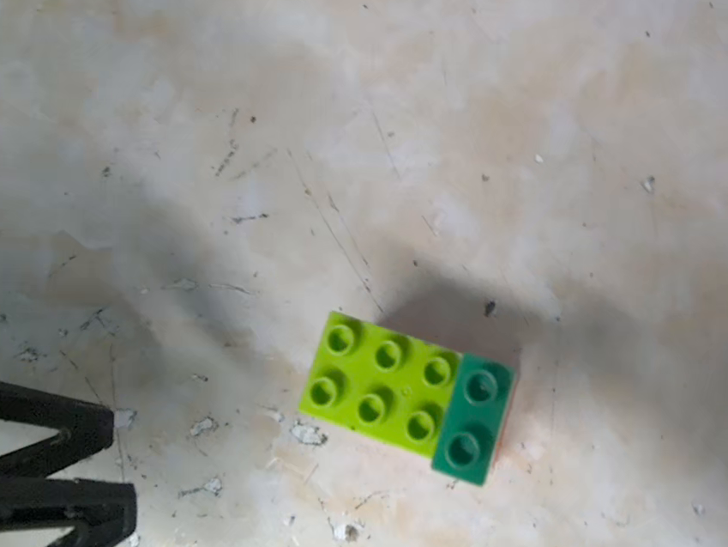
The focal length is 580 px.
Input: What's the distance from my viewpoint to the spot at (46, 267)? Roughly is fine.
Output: Roughly 28 centimeters.
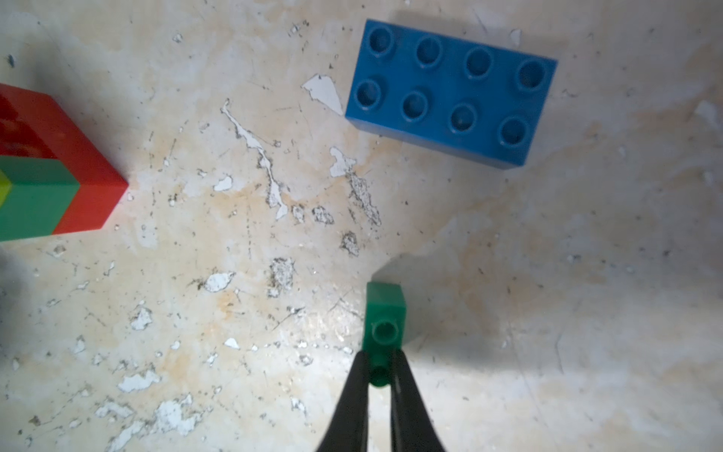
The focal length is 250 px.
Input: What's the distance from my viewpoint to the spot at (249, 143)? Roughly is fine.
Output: Roughly 12 centimeters.
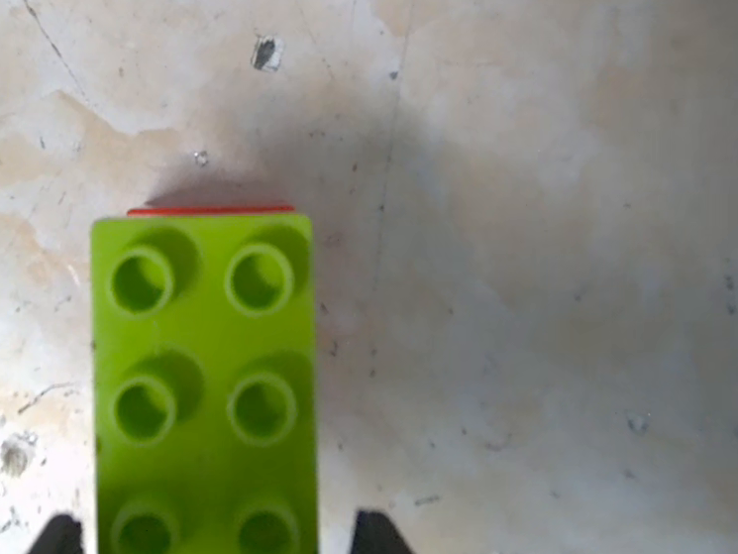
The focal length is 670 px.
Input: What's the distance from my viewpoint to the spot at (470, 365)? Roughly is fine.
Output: Roughly 15 centimeters.
